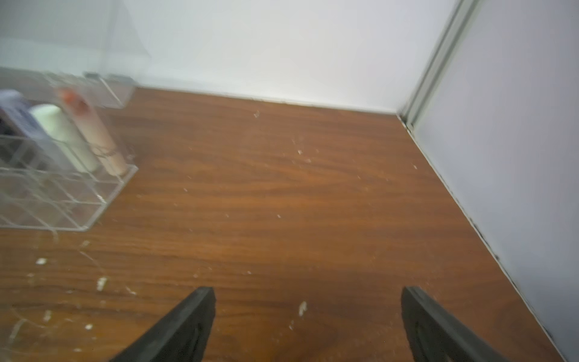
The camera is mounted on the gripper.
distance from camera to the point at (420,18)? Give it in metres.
0.362 metres
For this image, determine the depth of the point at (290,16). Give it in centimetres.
35.8 centimetres
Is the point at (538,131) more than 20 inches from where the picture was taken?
no
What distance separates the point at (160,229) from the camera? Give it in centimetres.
21.5 centimetres
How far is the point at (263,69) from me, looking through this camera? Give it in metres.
0.410 metres
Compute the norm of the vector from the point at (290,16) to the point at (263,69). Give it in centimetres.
9.9 centimetres
